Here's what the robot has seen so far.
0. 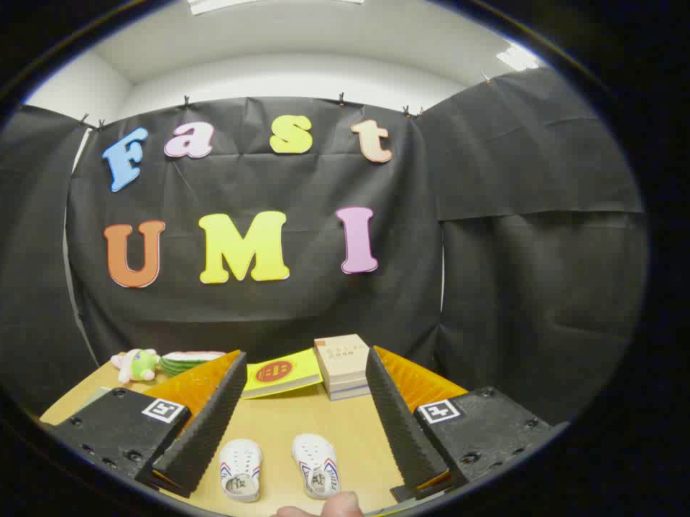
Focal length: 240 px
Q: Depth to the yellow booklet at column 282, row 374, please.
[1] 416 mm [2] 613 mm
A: [2]
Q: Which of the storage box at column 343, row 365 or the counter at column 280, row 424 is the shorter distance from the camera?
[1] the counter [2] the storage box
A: [1]
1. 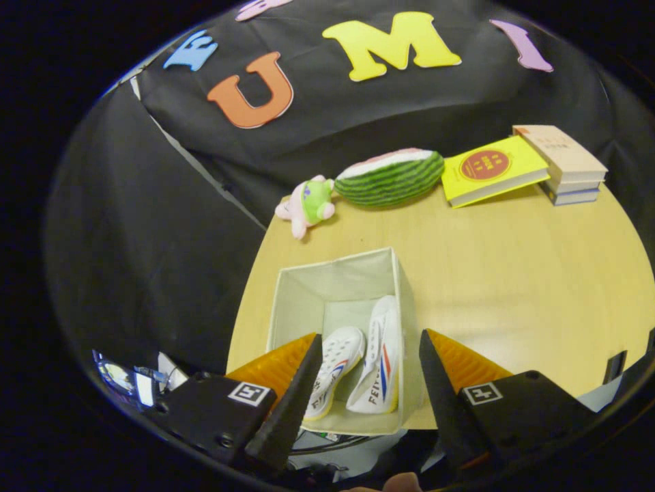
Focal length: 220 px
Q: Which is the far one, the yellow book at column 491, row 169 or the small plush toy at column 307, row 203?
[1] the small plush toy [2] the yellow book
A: [1]
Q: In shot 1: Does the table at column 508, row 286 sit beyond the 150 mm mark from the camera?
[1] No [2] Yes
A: [2]
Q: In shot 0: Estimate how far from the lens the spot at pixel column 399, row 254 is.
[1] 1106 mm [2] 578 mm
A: [1]
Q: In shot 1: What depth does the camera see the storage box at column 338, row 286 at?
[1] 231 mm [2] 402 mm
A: [2]
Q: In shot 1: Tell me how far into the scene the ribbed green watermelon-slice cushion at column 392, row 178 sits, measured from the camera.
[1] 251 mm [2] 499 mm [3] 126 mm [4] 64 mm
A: [2]
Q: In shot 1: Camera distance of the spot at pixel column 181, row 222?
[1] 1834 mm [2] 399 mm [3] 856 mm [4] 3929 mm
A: [3]
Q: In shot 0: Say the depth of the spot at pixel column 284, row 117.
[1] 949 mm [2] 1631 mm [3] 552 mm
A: [1]
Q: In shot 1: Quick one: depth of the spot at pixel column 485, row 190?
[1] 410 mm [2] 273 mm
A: [1]
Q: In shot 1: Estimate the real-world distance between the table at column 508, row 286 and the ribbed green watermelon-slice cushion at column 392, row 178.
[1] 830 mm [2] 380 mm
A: [2]
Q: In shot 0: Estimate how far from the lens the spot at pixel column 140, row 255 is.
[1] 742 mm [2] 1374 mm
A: [1]
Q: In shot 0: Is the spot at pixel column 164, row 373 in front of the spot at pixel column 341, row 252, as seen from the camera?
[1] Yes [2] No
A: [1]
